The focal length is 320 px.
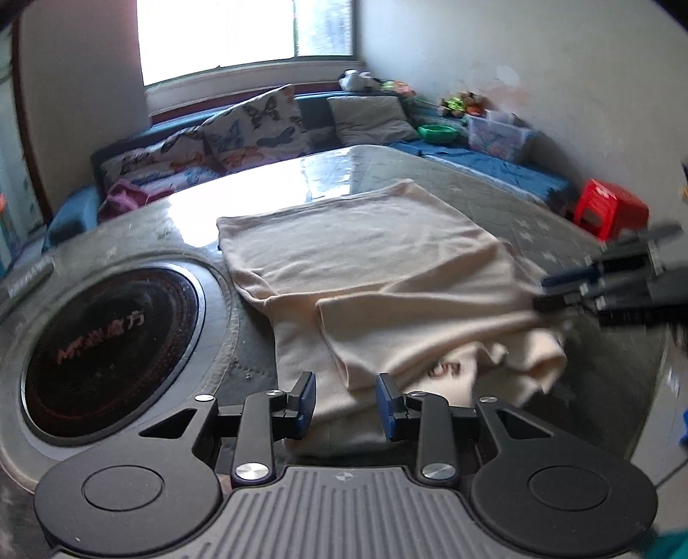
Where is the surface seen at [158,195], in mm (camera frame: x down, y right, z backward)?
(-478, -827, -1195)

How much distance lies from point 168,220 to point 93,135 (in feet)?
5.36

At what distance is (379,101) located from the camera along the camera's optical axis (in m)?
1.98

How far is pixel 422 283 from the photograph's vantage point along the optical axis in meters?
0.26

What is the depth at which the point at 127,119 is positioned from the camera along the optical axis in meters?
1.30

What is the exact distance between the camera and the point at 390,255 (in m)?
0.31

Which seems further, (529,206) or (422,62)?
(422,62)

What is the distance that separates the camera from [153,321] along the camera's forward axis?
0.26 metres

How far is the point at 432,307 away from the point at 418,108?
8.326ft

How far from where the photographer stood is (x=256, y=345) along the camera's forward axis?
0.24m

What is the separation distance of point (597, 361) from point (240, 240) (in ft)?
1.25

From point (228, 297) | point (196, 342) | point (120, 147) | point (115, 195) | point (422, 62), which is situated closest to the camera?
point (196, 342)

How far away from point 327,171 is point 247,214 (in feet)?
0.64

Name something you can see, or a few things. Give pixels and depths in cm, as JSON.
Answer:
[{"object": "round black induction plate", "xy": [107, 344], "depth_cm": 24.1}, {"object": "red stool", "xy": [610, 208], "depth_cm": 101.7}, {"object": "cream garment", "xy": [370, 266], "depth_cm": 29.8}]

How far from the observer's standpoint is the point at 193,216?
42.5 centimetres

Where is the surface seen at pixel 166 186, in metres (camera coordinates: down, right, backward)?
(-0.560, -0.859, -1.294)

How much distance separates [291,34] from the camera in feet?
6.89

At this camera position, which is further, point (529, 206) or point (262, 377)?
point (529, 206)
